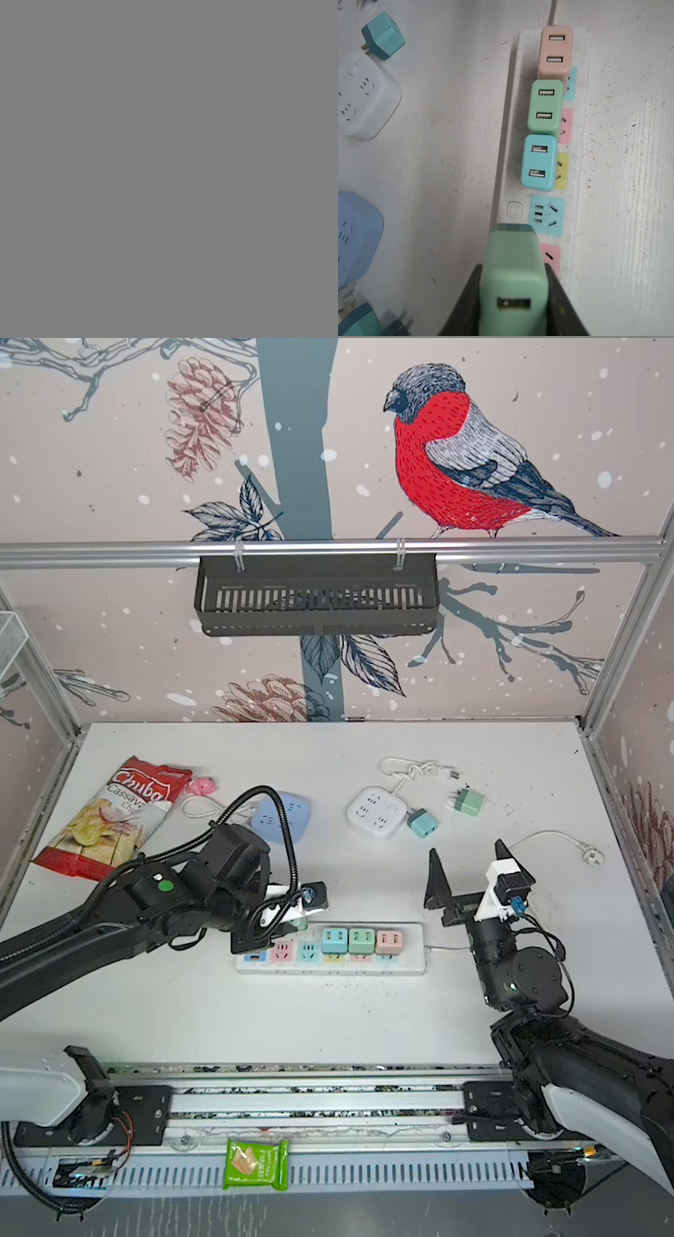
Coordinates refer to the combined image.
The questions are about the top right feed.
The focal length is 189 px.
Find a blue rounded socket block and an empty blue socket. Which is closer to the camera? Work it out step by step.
Blue rounded socket block: at (340, 238), depth ≈ 23.8 cm
Empty blue socket: at (547, 214), depth ≈ 18.4 cm
Depths: 18.4 < 23.8
Answer: empty blue socket
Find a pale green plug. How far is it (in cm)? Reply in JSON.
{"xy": [512, 262], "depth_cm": 7.6}
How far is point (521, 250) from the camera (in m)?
0.083
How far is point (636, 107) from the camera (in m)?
0.204
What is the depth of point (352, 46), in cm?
31.1
